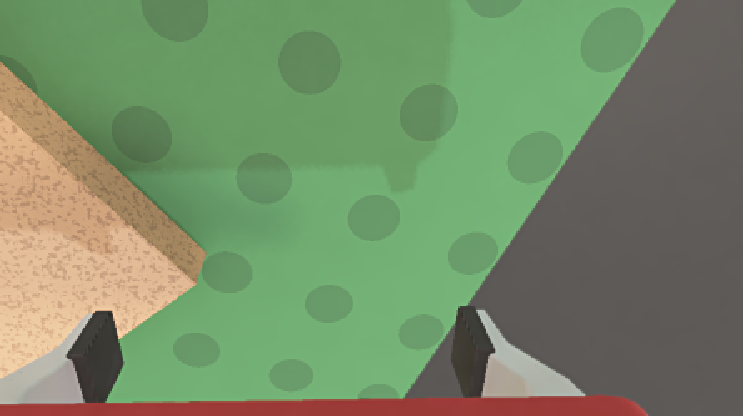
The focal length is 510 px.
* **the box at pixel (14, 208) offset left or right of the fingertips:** left 10 cm
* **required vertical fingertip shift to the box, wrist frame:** up 3 cm
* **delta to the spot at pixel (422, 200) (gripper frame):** right 5 cm, then up 2 cm, then forward 6 cm
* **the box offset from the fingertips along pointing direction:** 4 cm
